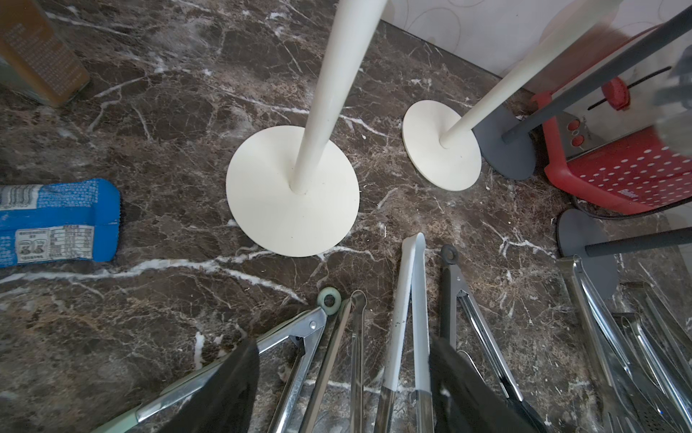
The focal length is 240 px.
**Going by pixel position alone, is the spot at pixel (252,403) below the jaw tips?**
Yes.

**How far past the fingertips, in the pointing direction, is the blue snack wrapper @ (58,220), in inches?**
Approx. 3.7 inches.

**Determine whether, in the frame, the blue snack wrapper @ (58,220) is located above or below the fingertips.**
The blue snack wrapper @ (58,220) appears above the fingertips in the frame.

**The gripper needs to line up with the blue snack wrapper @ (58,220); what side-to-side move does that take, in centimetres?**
Should be 20.6 centimetres left.

